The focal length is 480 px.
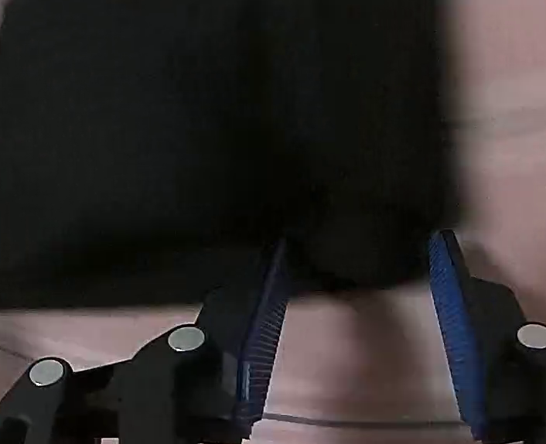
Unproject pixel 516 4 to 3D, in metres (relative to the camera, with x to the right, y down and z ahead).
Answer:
(0.082, -0.073, 0.134)

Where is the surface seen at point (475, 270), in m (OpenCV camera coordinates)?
(0.056, 0.015, 0.126)

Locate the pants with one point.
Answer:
(221, 90)

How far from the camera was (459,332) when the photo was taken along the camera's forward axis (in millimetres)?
89

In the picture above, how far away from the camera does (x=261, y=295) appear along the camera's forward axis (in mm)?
104

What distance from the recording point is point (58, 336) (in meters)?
0.218

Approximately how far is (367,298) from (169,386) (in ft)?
0.261

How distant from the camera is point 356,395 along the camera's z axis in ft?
0.447

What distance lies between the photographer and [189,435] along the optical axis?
0.073 meters

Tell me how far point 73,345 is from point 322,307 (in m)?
0.132

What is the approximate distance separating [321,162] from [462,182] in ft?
0.146

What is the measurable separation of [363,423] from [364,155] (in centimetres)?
8.3

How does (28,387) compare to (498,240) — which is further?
(498,240)

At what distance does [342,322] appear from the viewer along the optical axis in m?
0.145

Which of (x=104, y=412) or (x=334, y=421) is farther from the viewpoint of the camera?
(x=334, y=421)

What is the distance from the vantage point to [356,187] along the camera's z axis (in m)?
0.143

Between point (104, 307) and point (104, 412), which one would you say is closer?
point (104, 412)

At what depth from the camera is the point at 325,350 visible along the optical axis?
0.479 ft
